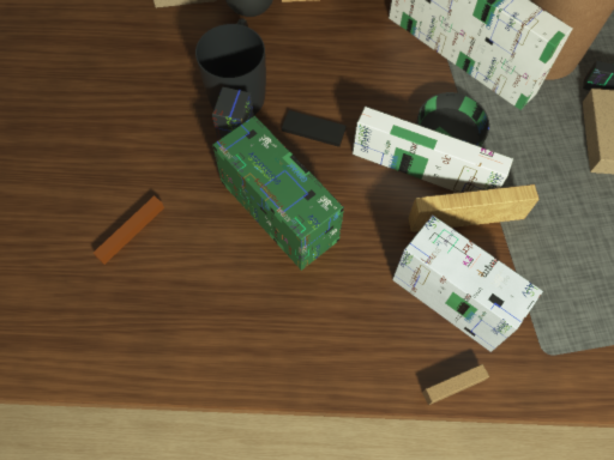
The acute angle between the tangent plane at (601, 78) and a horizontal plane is 89 degrees.
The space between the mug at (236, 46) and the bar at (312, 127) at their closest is 3.3 cm.
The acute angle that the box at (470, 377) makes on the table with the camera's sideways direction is 23 degrees.
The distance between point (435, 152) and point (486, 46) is 16.6 cm.
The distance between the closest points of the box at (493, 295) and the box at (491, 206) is 2.0 cm.
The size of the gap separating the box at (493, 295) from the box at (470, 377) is 2.3 cm.
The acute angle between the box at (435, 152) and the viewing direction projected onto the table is 68 degrees.
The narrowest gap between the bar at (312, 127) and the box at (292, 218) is 4.4 cm.
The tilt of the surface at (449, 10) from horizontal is 90 degrees.
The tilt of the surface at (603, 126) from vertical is 89 degrees.
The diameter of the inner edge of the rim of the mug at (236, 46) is 7.5 cm.
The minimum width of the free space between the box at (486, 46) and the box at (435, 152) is 11.8 cm.
